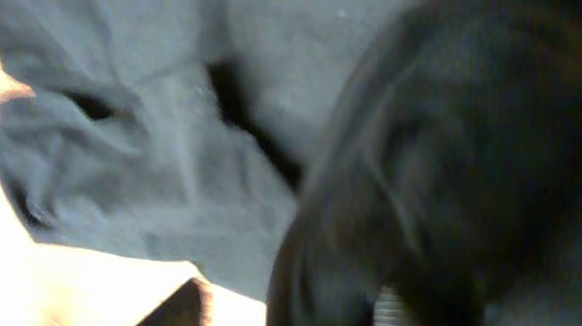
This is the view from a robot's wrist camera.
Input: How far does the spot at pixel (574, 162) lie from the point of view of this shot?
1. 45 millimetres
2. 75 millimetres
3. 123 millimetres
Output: 3
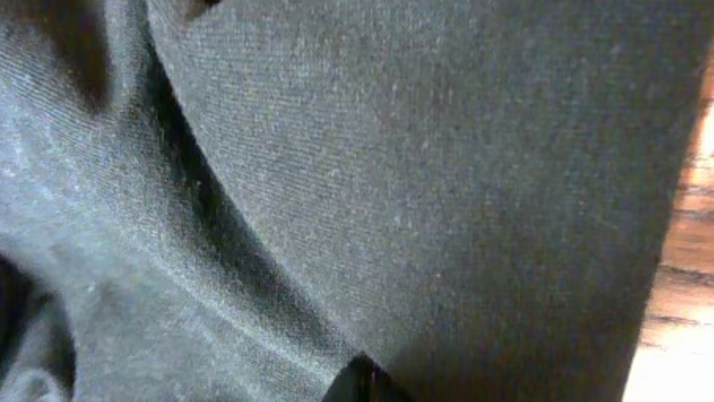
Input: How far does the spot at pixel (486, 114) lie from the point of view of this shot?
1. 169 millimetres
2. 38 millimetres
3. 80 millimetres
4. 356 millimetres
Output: 3
